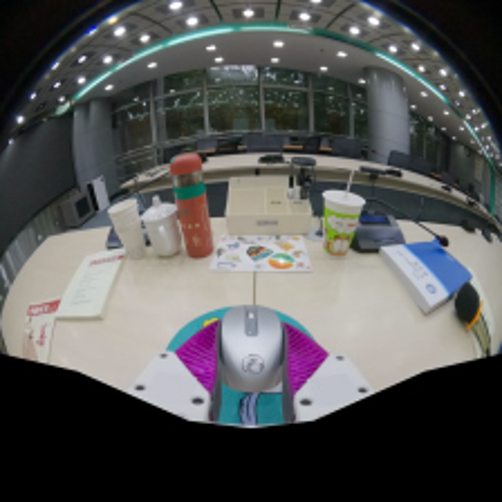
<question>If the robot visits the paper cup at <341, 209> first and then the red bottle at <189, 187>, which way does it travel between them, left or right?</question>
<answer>left</answer>
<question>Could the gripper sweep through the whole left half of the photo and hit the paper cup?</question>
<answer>no</answer>
